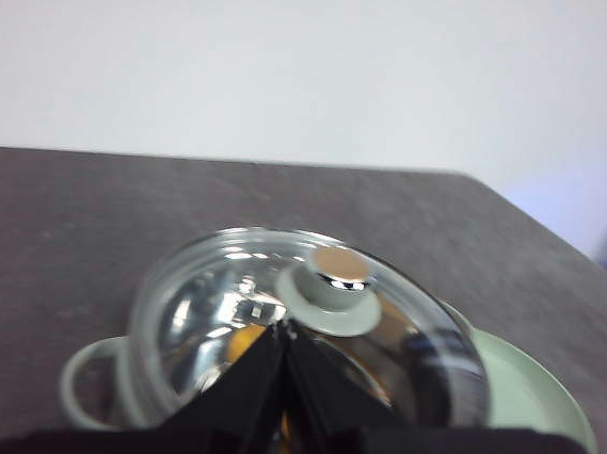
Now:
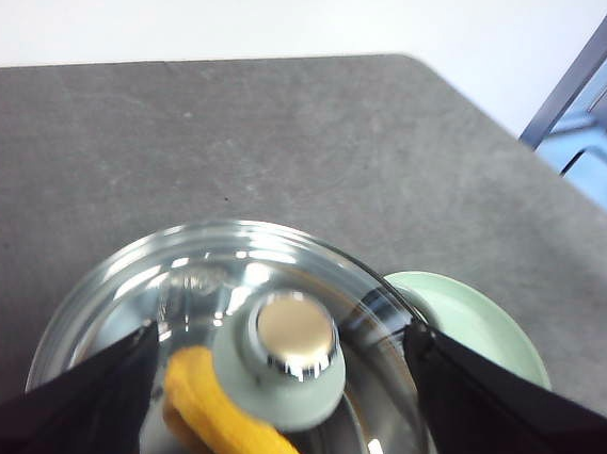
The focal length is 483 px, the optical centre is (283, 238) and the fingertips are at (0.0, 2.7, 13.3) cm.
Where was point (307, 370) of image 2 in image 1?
[347, 284]
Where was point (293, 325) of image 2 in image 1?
[338, 262]
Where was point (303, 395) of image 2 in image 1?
[341, 316]
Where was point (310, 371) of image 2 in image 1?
[349, 285]
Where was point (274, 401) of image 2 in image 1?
[320, 314]
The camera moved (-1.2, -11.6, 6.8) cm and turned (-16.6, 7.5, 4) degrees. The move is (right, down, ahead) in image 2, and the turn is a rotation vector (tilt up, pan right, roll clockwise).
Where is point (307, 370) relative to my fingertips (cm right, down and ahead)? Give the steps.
Same point in image 1: (347, 284)
Lens distortion: small
Without the rotation = (347, 284) rotated by (16.6, -7.5, -4) degrees = (282, 140)
Disparity in y = 140 - 370 = -230 px
Pixels from centre = 140 - 238 = -98 px
Depth = (focal length × move down - pixels from centre × move ahead) / disparity = (483 × (-11.6) - (-98) × 6.8) / (-230) = (-5602.8 - (-666.4)) / (-230) = -4936.4 / (-230) = 21.5 cm
Right of the camera = (x - centre x) × depth / focal length = (307 - 283) × 21.5 / 483 = 1.1 cm
Down from the camera = (y - centre y) × depth / focal length = (370 - 238) × 21.5 / 483 = 5.9 cm
Offset = (right, down, depth) - fingertips = (1.1, 5.9, 21.5) - (0.0, 2.7, 13.3) = (1.1, 3.2, 8.2) cm
Between the fingers? no
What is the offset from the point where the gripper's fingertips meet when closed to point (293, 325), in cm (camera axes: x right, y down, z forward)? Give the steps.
Same point in image 1: (338, 262)
Lens distortion: small
Without the rotation = (338, 262) rotated by (16.6, -7.5, -4) degrees = (271, 118)
Disparity in y = 118 - 325 = -207 px
Pixels from centre = 118 - 238 = -120 px
Depth = (focal length × move down - pixels from centre × move ahead) / disparity = (483 × (-11.6) - (-120) × 6.8) / (-207) = (-5602.8 - (-816)) / (-207) = -4786.8 / (-207) = 23.1 cm
Right of the camera = (x - centre x) × depth / focal length = (293 - 283) × 23.1 / 483 = 0.5 cm
Down from the camera = (y - centre y) × depth / focal length = (325 - 238) × 23.1 / 483 = 4.2 cm
Offset = (right, down, depth) - fingertips = (0.5, 4.2, 23.1) - (0.0, 2.7, 13.3) = (0.5, 1.5, 9.8) cm
Between the fingers? no
